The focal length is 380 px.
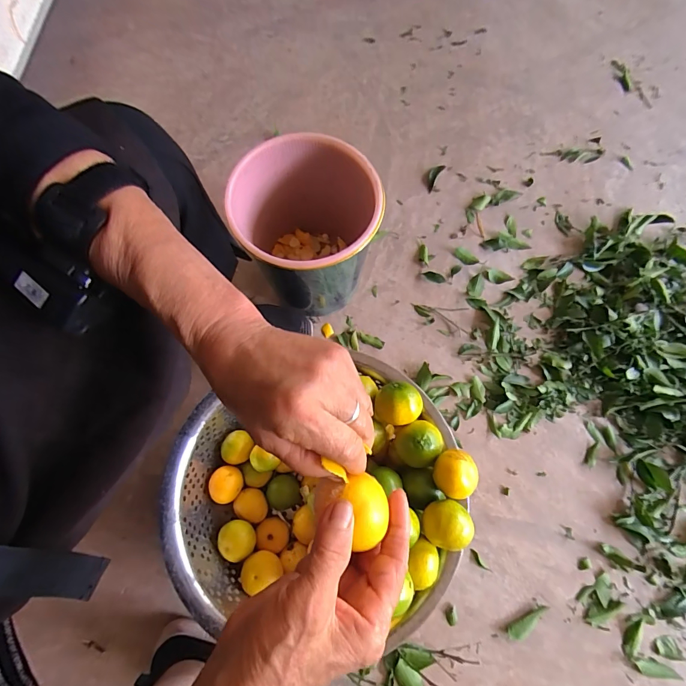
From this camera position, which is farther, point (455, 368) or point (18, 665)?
point (455, 368)

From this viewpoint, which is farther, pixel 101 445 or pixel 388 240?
pixel 388 240

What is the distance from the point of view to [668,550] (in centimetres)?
61.1

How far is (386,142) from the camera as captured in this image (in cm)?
84.4

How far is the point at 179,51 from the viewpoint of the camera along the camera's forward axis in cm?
93.4

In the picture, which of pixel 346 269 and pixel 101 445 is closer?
pixel 101 445

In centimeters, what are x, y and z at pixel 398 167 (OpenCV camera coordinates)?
(12.1, -38.1, 83.3)

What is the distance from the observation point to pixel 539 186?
833mm

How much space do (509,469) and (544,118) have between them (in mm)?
797

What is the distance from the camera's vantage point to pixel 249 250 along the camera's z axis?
1.675 feet

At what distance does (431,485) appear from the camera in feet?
1.694

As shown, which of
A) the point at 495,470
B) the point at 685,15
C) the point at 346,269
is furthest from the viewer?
the point at 685,15

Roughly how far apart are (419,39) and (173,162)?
3.072ft

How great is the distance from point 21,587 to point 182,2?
1.270 meters

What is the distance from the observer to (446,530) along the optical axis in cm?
45.9

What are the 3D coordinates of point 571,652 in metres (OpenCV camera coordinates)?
(0.360, 0.488, 0.572)

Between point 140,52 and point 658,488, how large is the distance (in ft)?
4.656

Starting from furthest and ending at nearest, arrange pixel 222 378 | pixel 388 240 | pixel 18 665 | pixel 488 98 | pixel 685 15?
1. pixel 685 15
2. pixel 488 98
3. pixel 388 240
4. pixel 18 665
5. pixel 222 378

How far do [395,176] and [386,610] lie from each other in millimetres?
810

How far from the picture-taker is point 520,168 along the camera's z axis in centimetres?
84.9

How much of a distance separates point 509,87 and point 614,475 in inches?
34.68

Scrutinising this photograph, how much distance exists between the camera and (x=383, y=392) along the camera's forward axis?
528 mm

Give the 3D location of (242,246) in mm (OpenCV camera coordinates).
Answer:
(-134, -128, 508)
